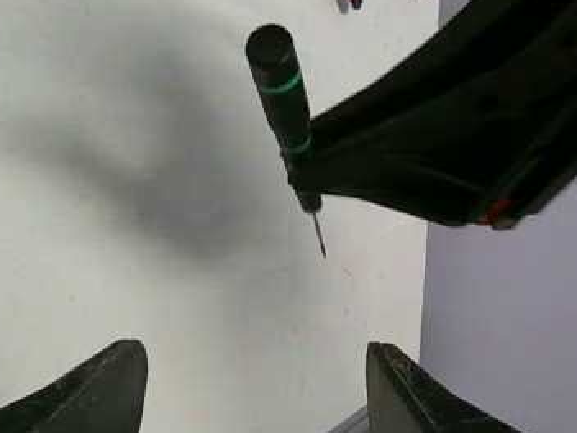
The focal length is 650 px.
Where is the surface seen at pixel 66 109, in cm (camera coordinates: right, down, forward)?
(-9.9, -4.7, 29.1)

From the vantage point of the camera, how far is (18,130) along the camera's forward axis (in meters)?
0.269

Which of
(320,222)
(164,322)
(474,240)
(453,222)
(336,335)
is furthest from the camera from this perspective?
(474,240)

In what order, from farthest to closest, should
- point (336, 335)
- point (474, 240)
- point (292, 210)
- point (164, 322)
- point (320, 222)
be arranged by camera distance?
point (474, 240)
point (336, 335)
point (320, 222)
point (292, 210)
point (164, 322)

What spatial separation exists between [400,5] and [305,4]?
0.200 metres

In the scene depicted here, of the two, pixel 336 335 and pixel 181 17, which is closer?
pixel 181 17

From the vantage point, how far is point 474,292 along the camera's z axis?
0.825m

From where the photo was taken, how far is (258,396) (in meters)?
0.449

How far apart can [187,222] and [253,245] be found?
0.243 feet

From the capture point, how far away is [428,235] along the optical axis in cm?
84.8

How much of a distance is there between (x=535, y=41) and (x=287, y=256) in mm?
277

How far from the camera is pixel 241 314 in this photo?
1.398 feet

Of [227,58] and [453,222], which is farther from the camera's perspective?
[227,58]

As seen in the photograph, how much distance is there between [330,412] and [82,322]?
0.316m

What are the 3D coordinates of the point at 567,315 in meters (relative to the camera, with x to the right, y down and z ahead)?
(0.339, 0.121, 0.775)

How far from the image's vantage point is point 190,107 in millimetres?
369

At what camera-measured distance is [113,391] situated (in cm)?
11.9

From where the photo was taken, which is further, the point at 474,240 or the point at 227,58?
the point at 474,240

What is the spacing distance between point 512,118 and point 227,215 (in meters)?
0.209

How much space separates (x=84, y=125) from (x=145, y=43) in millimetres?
61

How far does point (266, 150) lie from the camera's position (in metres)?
0.442

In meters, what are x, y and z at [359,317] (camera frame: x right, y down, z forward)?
(0.068, 0.097, 0.610)

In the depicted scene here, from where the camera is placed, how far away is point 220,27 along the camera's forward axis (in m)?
0.391
